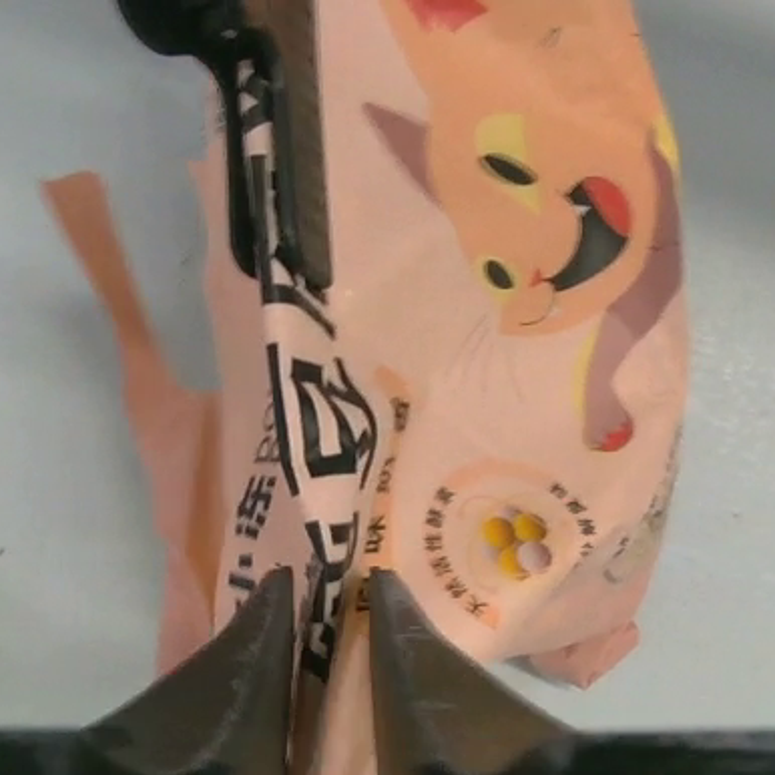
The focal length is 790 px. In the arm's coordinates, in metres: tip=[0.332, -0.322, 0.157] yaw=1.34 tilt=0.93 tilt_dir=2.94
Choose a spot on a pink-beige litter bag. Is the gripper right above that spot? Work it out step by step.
Pink-beige litter bag: at (454, 422)
Going straight down, the gripper lands at: (334, 581)
Error right in the image ≈ 0.025 m
Error up in the image ≈ 0.033 m
Image right, in the arm's axes = (cos(yaw), sin(yaw)) = (cos(1.34), sin(1.34)) = (0.229, 0.973)
Image up, in the arm's axes = (-sin(yaw), cos(yaw)) = (-0.973, 0.229)
Move = error right × image right + error up × image up = 0.025 × (0.229, 0.973) + 0.033 × (-0.973, 0.229) = (-0.026, 0.032) m
Goal = tip + move = (0.332, -0.322) + (-0.026, 0.032) = (0.306, -0.290) m
Length of the move = √((-0.026)² + 0.032²) = 0.041 m
Lined up (within 0.02 m)? 0.041 ≥ 0.02, so no
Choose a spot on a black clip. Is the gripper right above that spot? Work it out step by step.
Black clip: at (268, 35)
Going straight down, the gripper lands at: (334, 581)
Error right in the image ≈ -0.009 m
Error up in the image ≈ 0.092 m
Image right, in the arm's axes = (cos(yaw), sin(yaw)) = (cos(1.34), sin(1.34)) = (0.229, 0.973)
Image up, in the arm's axes = (-sin(yaw), cos(yaw)) = (-0.973, 0.229)
Move = error right × image right + error up × image up = -0.009 × (0.229, 0.973) + 0.092 × (-0.973, 0.229) = (-0.092, 0.012) m
Goal = tip + move = (0.332, -0.322) + (-0.092, 0.012) = (0.240, -0.310) m
Length of the move = √((-0.092)² + 0.012²) = 0.093 m
Lined up (within 0.02 m)? 0.093 ≥ 0.02, so no
